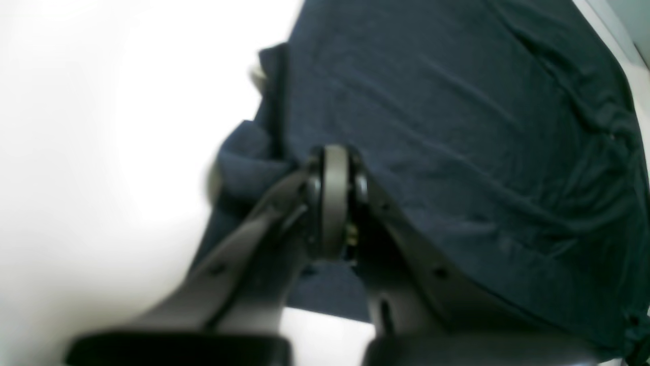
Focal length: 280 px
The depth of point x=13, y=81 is 12.3 cm.
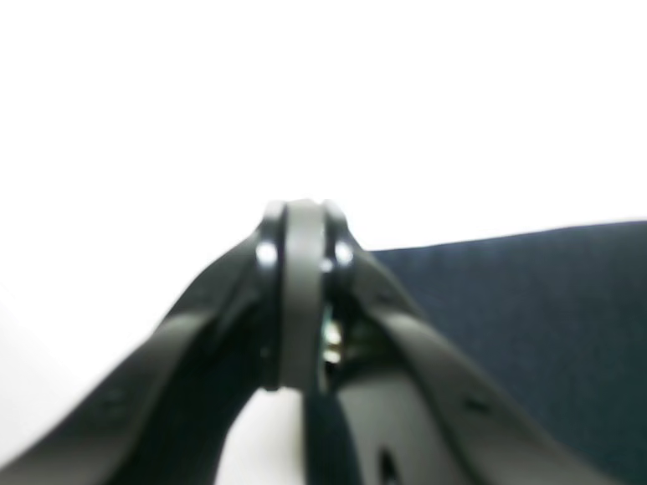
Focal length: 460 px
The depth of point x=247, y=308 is 8.8 cm.
